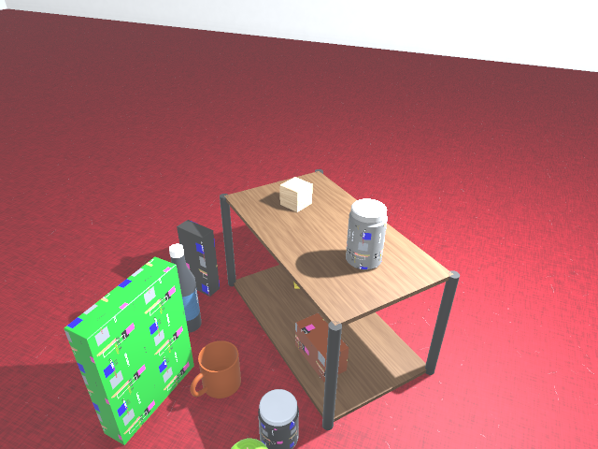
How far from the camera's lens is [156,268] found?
0.851 m

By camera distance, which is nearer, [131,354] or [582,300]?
[131,354]

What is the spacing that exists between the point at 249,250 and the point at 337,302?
2.038ft

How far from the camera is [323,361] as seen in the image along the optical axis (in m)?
0.947

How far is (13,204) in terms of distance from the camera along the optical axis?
5.193ft

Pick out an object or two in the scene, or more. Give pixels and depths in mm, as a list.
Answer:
- jar (278, 419): 804 mm
- box (133, 348): 815 mm
- block (296, 194): 1013 mm

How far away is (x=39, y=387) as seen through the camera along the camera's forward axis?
97.3cm

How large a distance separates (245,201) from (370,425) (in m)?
0.548

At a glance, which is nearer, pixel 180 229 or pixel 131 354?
pixel 131 354

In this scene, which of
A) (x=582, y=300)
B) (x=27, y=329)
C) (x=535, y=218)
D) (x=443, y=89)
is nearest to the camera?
(x=27, y=329)

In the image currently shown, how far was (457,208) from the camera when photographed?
1589 mm

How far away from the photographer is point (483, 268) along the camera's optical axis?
4.316 ft

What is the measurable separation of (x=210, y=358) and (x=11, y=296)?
1.986ft

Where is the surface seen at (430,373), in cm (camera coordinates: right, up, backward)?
(28.6, -32.5, -100.6)

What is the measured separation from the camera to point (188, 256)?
1177 mm

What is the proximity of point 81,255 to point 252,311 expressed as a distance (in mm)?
569

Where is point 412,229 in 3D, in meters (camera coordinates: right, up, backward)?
(0.364, -0.016, -1.477)

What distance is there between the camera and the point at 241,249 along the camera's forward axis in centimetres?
138.2
